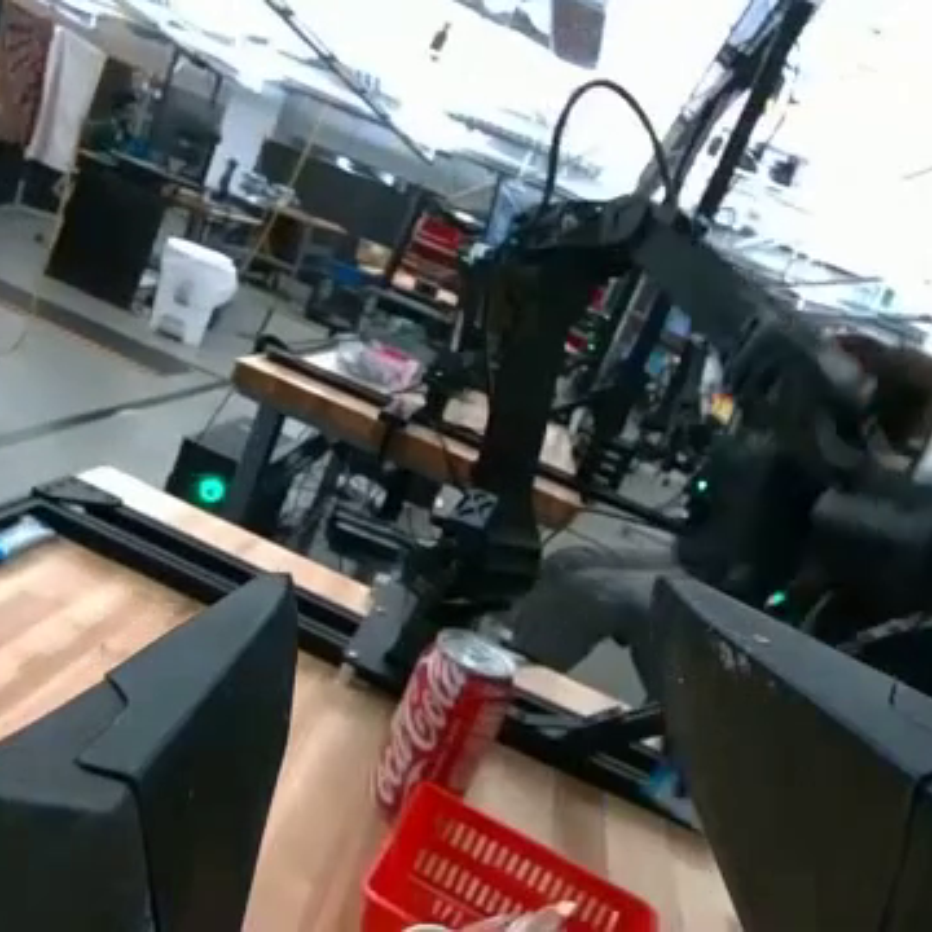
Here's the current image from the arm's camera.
Vertical offset of the soda can w.r.t. gripper axis, end-effector frame. I need it in millimetres. Down by 245 mm
How far must you still advance to be level with the soda can? I need it in millimetres. Around 347 mm
